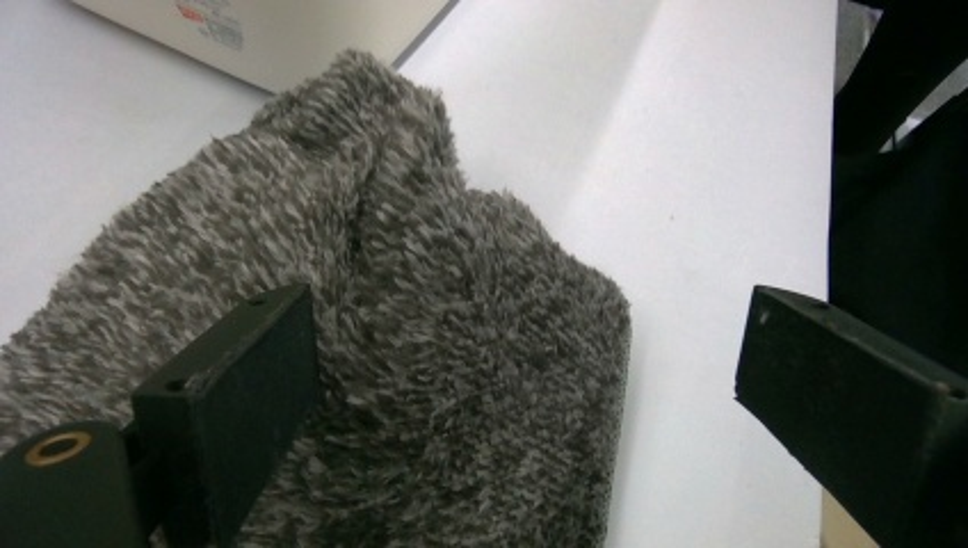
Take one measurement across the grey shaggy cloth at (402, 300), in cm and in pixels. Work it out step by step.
Physical span ~ 14.8 cm
Endpoints: (52, 293), (625, 305)
Span in pixels = sqrt((625 - 52)**2 + (305 - 293)**2) = 573 px
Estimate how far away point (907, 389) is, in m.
0.06
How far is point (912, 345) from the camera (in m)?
0.26
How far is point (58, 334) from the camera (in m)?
0.12
